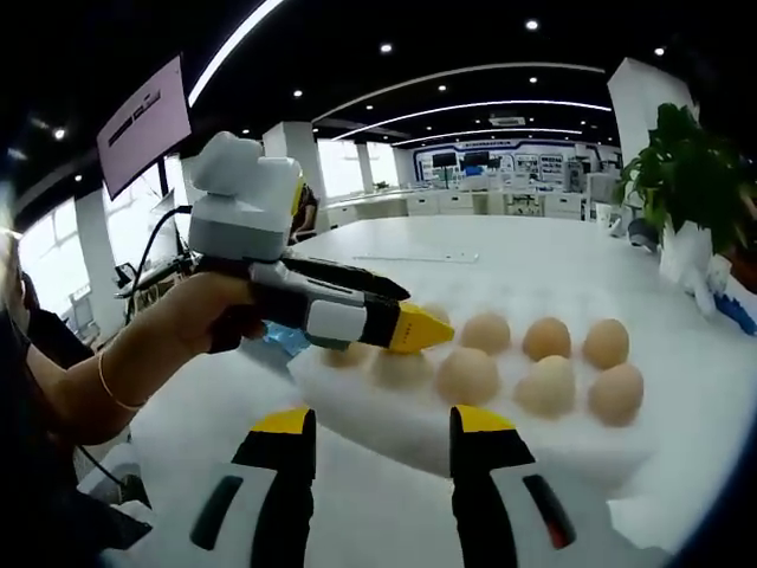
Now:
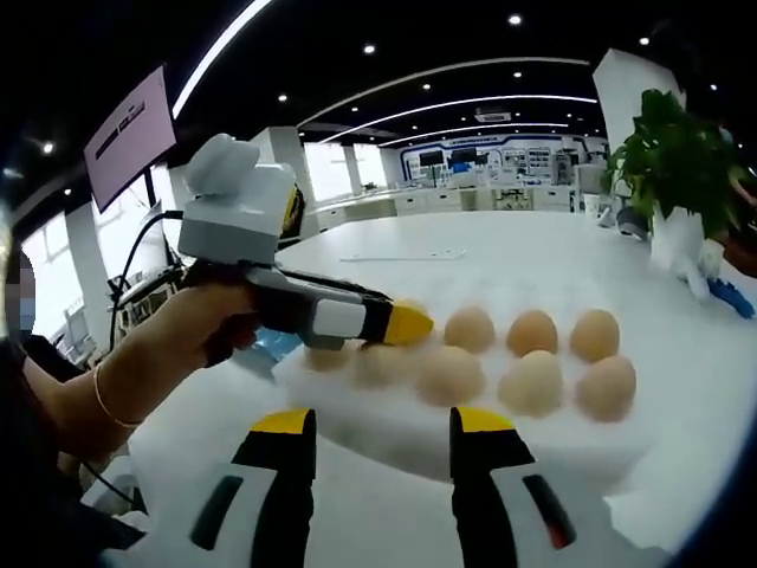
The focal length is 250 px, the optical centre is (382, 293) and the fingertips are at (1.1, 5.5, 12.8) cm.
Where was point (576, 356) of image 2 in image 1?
[588, 363]
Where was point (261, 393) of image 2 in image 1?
[273, 386]
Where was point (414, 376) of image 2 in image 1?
[431, 376]
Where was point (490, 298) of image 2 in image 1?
[506, 303]
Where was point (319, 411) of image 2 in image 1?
[329, 409]
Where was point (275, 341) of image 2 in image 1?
[289, 335]
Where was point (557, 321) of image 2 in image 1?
[571, 328]
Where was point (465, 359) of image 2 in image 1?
[482, 361]
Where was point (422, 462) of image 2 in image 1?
[432, 460]
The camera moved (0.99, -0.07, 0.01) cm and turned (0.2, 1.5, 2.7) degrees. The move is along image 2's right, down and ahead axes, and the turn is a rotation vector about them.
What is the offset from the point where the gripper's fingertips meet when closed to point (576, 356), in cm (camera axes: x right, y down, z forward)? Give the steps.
Match in image 1: (588, 363)
Lens distortion: too large to triangulate
Estimated depth ≈ 13.6 cm
Right of the camera ≈ 14.0 cm
Down from the camera ≈ 4.6 cm
From the fingertips = (right, down, depth) − fingertips = (14.0, 4.6, 13.6) − (1.1, 5.5, 12.8) = (12.9, -0.9, 0.8) cm
Would the fingertips close on that exact spot? no
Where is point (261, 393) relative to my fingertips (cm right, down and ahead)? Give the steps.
Match in image 1: (273, 386)
Lens distortion: too large to triangulate
Estimated depth ≈ 21.7 cm
Right of the camera ≈ -12.2 cm
Down from the camera ≈ 10.1 cm
From the fingertips = (right, down, depth) − fingertips = (-12.2, 10.1, 21.7) − (1.1, 5.5, 12.8) = (-13.3, 4.6, 8.9) cm
Would the fingertips close on that exact spot? no
